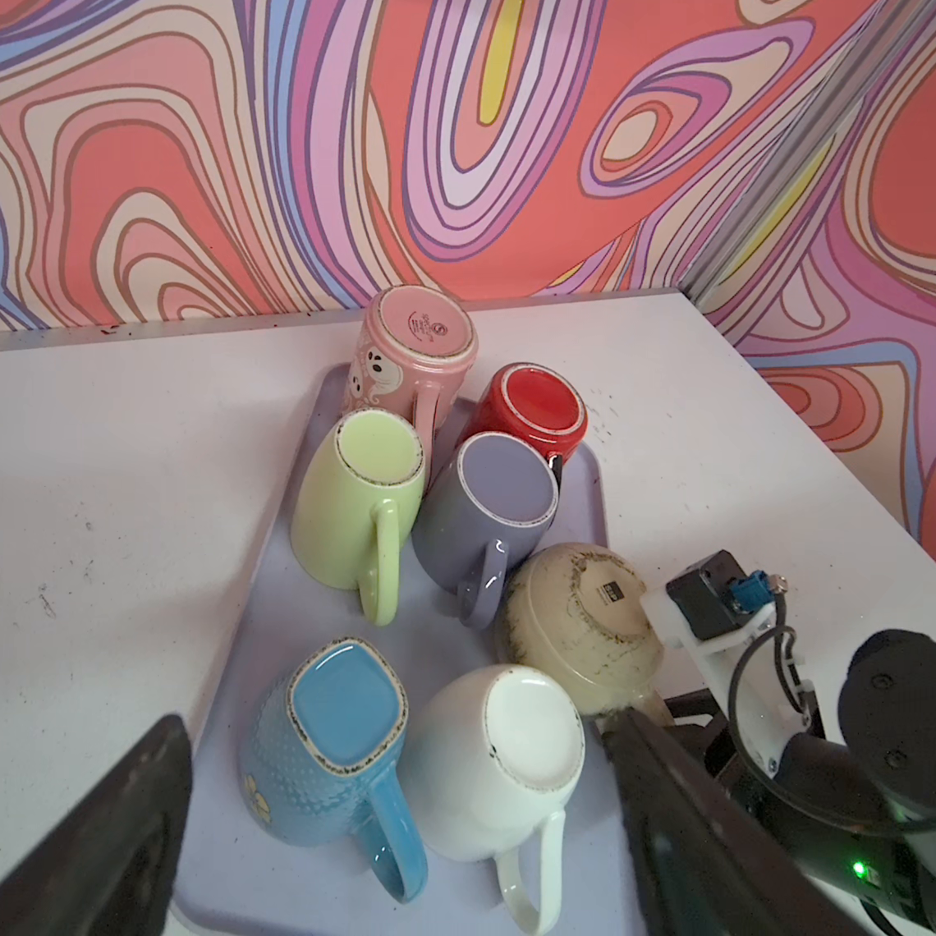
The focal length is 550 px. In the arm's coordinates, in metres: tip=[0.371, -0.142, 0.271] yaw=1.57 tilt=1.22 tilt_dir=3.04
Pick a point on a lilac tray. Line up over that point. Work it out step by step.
Lilac tray: pixel (252, 883)
Going straight down, the gripper lands at: (260, 901)
Gap right in the picture ≈ -0.005 m
Gap up in the picture ≈ 0.007 m
Picture right, in the arm's axes = (cos(yaw), sin(yaw)) = (cos(1.57), sin(1.57)) = (0.001, 1.000)
Picture up, in the arm's axes = (-sin(yaw), cos(yaw)) = (-1.000, 0.001)
Move = gap right · picture right + gap up · picture up = -0.005 · (0.001, 1.000) + 0.007 · (-1.000, 0.001) = (-0.007, -0.005) m
Goal = tip + move = (0.371, -0.142) + (-0.007, -0.005) = (0.364, -0.147) m
Length of the move = √((-0.007)² + (-0.005)²) = 0.009 m
Lined up to begin with (within 0.02 m)? 0.009 < 0.02, so yes
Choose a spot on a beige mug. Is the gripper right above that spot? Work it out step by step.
Beige mug: pixel (575, 630)
Going straight down, the gripper lands at: (260, 901)
Gap right in the picture ≈ 0.154 m
Gap up in the picture ≈ 0.111 m
Picture right, in the arm's axes = (cos(yaw), sin(yaw)) = (cos(1.57), sin(1.57)) = (0.001, 1.000)
Picture up, in the arm's axes = (-sin(yaw), cos(yaw)) = (-1.000, 0.001)
Move = gap right · picture right + gap up · picture up = 0.154 · (0.001, 1.000) + 0.111 · (-1.000, 0.001) = (-0.111, 0.154) m
Goal = tip + move = (0.371, -0.142) + (-0.111, 0.154) = (0.260, 0.012) m
Length of the move = √((-0.111)² + 0.154²) = 0.190 m
Lined up (within 0.02 m)? 0.190 ≥ 0.02, so no
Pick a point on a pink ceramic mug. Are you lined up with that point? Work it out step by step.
Pink ceramic mug: pixel (416, 352)
Going straight down, the gripper lands at: (260, 901)
Gap right in the picture ≈ 0.050 m
Gap up in the picture ≈ 0.266 m
Picture right, in the arm's axes = (cos(yaw), sin(yaw)) = (cos(1.57), sin(1.57)) = (0.001, 1.000)
Picture up, in the arm's axes = (-sin(yaw), cos(yaw)) = (-1.000, 0.001)
Move = gap right · picture right + gap up · picture up = 0.050 · (0.001, 1.000) + 0.266 · (-1.000, 0.001) = (-0.266, 0.050) m
Goal = tip + move = (0.371, -0.142) + (-0.266, 0.050) = (0.105, -0.092) m
Length of the move = √((-0.266)² + 0.050²) = 0.271 m
Lined up (within 0.02 m)? 0.271 ≥ 0.02, so no
